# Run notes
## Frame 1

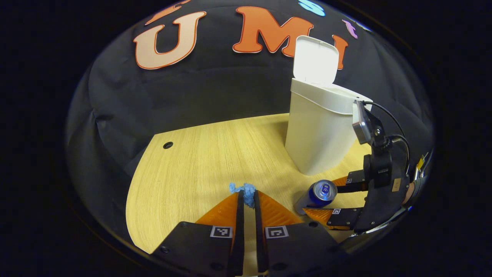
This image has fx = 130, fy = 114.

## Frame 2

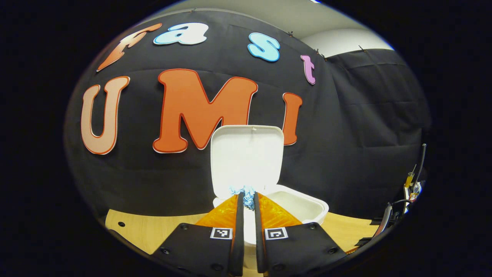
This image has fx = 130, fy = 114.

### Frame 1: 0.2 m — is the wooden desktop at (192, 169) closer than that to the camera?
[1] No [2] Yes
[1]

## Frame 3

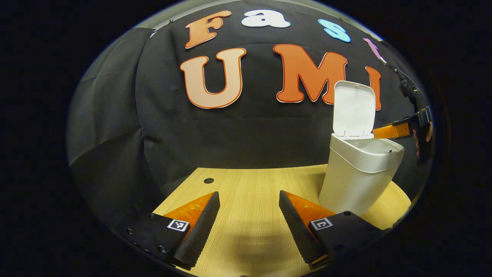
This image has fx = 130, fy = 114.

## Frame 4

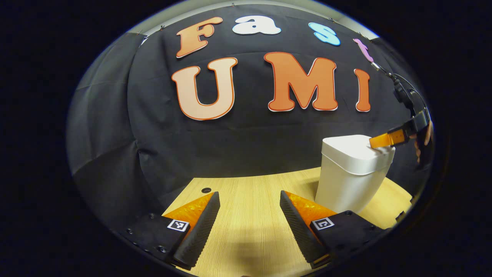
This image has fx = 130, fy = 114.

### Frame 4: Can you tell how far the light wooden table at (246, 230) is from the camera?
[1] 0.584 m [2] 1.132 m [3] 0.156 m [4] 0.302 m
[4]

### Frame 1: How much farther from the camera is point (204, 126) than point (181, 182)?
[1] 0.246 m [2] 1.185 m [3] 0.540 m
[1]

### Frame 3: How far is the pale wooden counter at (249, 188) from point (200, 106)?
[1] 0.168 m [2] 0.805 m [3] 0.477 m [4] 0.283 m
[3]

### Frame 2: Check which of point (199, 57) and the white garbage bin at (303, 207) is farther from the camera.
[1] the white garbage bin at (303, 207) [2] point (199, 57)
[2]

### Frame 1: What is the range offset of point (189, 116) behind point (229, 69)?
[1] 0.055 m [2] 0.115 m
[2]

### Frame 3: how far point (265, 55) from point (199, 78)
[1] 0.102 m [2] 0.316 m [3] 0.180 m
[2]

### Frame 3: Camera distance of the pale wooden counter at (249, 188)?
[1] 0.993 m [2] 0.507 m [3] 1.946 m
[2]

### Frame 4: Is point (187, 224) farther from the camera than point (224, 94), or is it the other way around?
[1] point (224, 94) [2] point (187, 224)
[1]

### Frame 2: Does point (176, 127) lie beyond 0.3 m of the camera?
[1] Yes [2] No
[1]

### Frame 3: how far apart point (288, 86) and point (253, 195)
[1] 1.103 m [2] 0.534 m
[2]

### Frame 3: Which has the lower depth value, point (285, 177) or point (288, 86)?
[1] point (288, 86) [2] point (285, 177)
[1]

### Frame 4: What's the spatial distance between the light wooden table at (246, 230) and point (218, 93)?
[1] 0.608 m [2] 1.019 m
[1]

